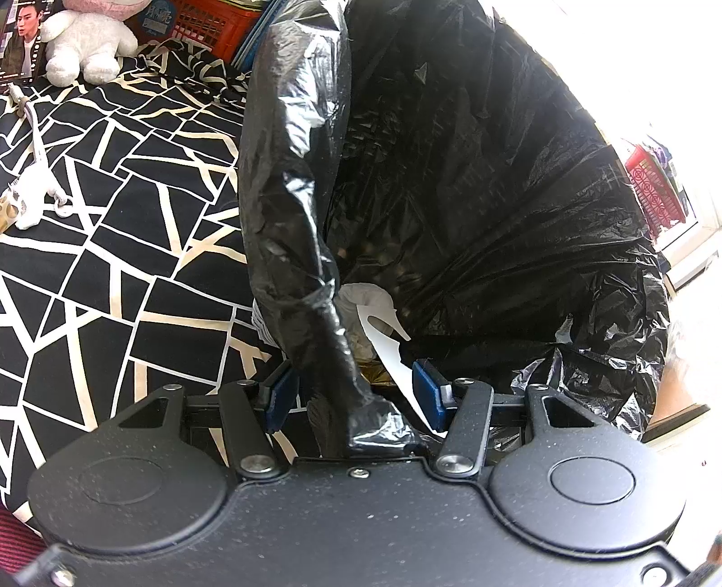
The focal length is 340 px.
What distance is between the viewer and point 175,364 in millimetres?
210

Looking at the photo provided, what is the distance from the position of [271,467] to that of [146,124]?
0.401 meters

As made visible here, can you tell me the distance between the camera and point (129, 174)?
0.259 meters

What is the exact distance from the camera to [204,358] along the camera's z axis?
0.742 feet

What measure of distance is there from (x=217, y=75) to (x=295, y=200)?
48.9cm

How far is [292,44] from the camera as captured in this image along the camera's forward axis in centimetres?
7.1

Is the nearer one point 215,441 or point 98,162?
point 215,441

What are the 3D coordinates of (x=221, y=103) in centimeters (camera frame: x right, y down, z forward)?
(-19.5, -26.0, 40.6)

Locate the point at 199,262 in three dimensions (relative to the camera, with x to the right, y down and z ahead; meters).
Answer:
(-0.135, -0.018, 0.264)

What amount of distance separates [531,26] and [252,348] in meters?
0.778

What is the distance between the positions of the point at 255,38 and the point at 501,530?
0.573 meters

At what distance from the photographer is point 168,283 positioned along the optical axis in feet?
0.777

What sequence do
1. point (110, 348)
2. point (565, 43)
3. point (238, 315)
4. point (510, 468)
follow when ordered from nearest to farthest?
point (510, 468) → point (110, 348) → point (238, 315) → point (565, 43)

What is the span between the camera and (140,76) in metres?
0.338

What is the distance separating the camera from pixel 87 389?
161mm

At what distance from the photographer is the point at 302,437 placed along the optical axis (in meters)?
0.237

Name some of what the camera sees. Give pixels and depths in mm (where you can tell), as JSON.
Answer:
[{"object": "red crate", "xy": [198, 18], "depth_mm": 361}, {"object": "large black trash bag", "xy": [474, 203]}, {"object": "black-and-white patterned bedspread", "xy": [113, 226], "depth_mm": 226}, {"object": "white paper strip", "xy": [388, 352]}, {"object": "white cable", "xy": [36, 189]}, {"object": "white plush toy", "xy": [85, 41]}]
